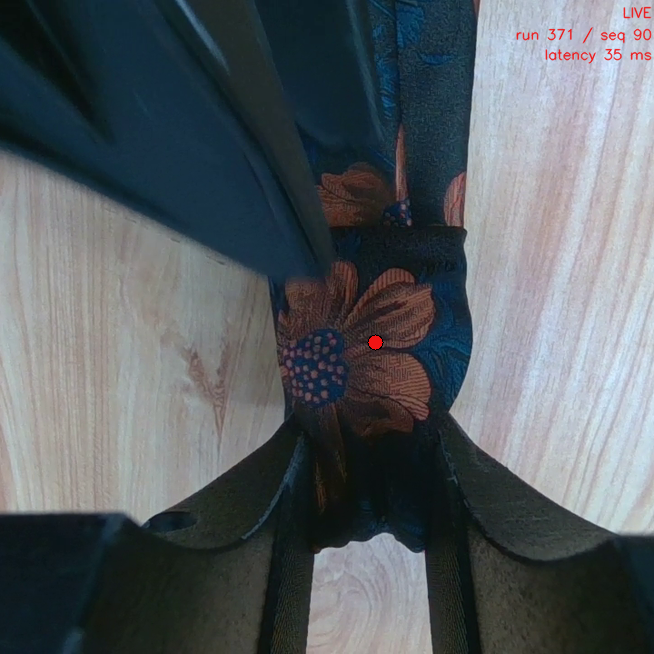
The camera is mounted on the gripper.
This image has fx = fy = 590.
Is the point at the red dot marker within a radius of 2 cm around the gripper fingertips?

No

